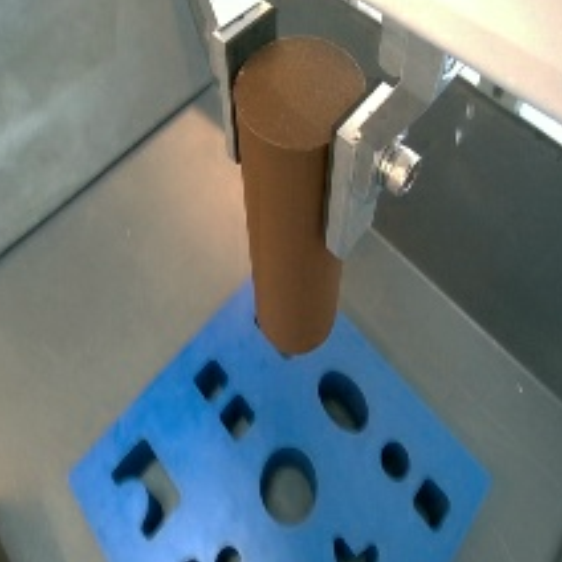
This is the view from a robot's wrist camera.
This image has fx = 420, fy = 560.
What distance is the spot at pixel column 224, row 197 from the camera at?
about 47.7 centimetres
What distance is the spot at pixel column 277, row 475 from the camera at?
about 34.7 centimetres
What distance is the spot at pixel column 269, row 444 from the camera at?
about 31.7 centimetres
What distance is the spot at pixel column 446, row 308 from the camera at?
about 42.3 centimetres
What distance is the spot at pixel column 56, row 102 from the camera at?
about 43.9 centimetres
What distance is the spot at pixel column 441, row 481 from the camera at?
about 30.8 centimetres
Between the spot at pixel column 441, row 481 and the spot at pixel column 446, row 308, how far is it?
about 15.4 centimetres
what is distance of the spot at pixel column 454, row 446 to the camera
about 31.8 centimetres
